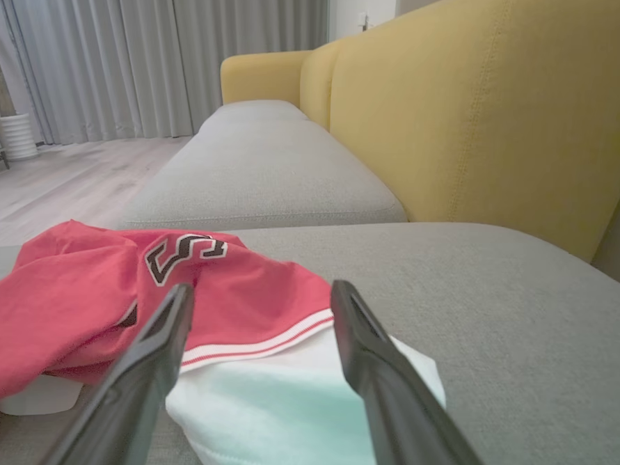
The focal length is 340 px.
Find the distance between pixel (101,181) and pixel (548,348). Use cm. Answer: 236.0 centimeters.
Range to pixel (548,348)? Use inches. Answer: 10.3 inches.
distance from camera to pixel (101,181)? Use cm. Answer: 204.2 centimeters.
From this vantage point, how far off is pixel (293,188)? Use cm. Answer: 66.7 centimeters.
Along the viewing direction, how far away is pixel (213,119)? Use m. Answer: 1.966 meters.
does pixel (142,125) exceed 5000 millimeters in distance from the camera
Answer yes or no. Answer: No.
